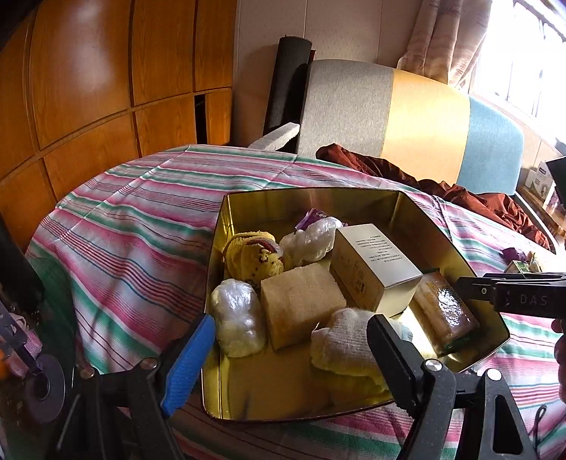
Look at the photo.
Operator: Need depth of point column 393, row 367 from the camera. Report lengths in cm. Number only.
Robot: 7.3
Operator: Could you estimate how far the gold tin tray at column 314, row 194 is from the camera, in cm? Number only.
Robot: 33.0
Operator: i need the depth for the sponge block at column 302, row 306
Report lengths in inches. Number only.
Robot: 7.1
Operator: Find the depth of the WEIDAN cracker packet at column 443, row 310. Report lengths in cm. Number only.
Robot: 18.7
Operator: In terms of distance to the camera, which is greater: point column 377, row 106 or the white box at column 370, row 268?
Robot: point column 377, row 106
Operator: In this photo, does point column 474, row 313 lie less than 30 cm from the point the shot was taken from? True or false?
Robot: True.
